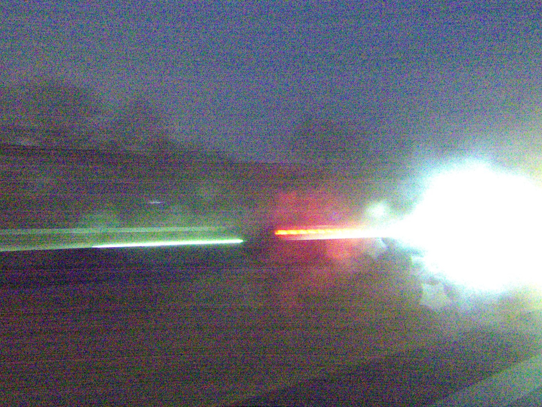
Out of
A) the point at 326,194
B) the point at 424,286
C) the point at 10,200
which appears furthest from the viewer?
the point at 326,194

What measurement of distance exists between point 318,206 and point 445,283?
36129 millimetres

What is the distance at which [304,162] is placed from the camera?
49.2 m

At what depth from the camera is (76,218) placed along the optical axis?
81.2ft

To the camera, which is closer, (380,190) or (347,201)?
(347,201)

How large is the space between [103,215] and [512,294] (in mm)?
26781

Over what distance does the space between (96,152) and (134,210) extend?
24.9ft

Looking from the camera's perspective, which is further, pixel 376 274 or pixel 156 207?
pixel 156 207

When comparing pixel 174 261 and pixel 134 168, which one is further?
pixel 134 168

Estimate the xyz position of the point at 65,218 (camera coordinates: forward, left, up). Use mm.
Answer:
(24407, 15358, -1094)

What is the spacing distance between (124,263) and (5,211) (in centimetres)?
2560

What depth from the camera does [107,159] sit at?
31.5 metres

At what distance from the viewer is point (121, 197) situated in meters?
29.4

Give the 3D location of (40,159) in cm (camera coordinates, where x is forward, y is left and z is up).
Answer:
(2870, 2022, 373)

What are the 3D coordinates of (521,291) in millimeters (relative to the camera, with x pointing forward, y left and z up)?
(5298, -3890, -1310)

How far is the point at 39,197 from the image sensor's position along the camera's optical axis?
26.0m

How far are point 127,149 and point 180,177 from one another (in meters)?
6.70

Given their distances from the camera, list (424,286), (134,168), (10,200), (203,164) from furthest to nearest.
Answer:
(203,164) → (134,168) → (10,200) → (424,286)

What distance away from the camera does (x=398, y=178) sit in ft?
180

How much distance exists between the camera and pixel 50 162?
1073 inches

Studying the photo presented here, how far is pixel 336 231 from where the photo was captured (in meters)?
6.18

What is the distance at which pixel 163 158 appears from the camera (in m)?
34.2

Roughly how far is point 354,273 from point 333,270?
28cm
